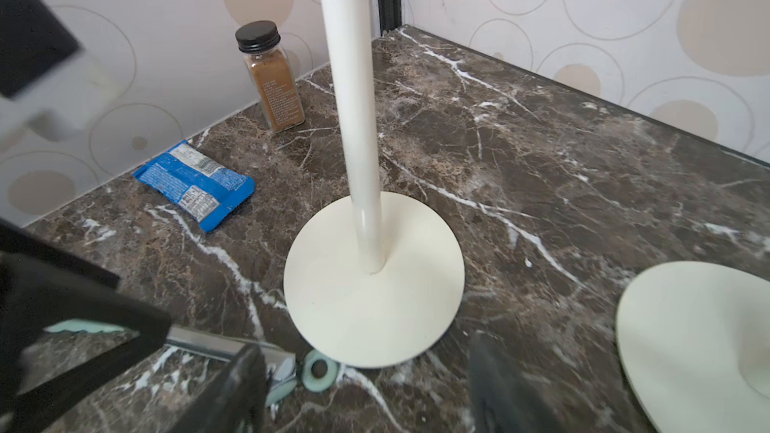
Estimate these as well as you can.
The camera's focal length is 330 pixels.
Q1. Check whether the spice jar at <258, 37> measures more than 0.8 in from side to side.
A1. yes

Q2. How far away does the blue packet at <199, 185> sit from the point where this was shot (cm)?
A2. 32.8 cm.

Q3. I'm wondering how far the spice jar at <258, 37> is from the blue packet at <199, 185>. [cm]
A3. About 14.8 cm.

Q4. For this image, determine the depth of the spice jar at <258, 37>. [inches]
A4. Roughly 12.7 in.

